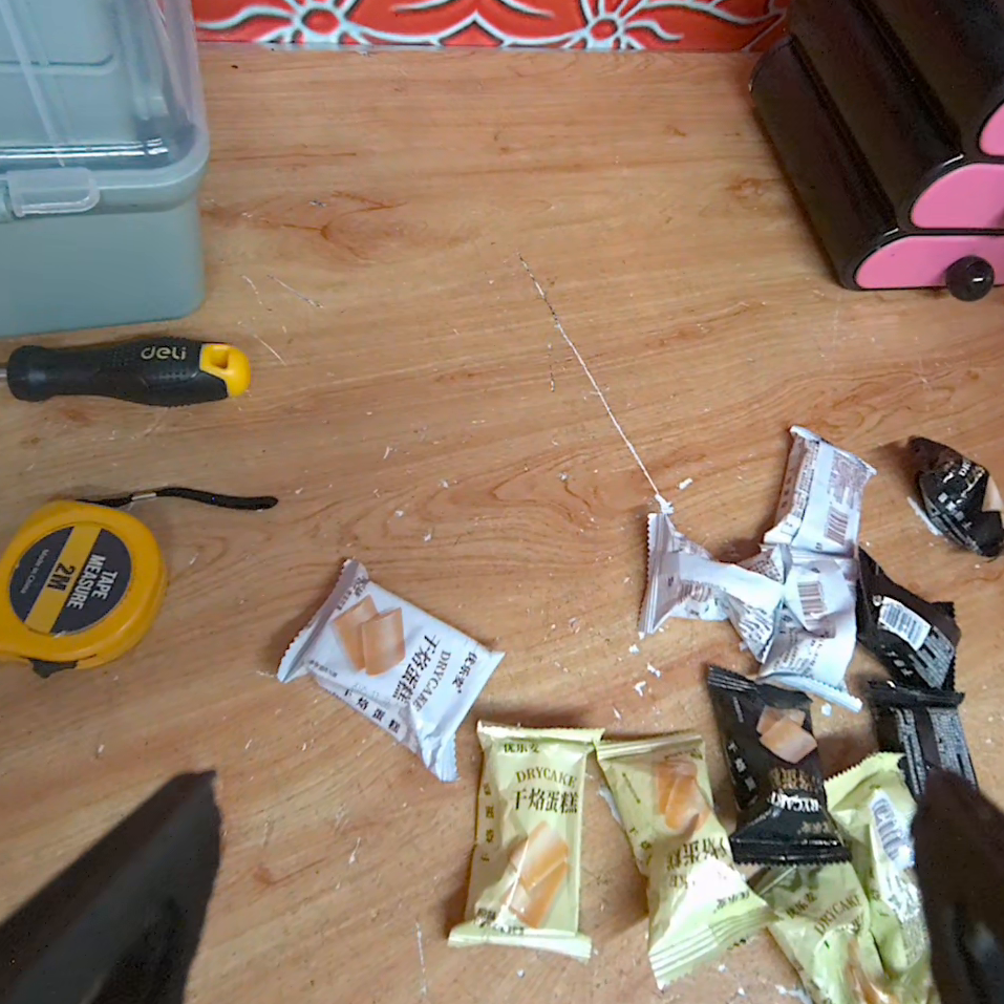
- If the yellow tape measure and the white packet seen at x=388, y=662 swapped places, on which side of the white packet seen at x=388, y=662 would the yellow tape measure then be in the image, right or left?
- right
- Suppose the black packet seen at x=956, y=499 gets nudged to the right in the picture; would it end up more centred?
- no
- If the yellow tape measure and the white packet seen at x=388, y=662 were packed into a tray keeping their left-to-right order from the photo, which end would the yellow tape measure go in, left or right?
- left
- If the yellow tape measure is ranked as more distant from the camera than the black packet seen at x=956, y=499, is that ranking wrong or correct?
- wrong
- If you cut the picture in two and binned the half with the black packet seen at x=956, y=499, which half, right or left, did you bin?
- right
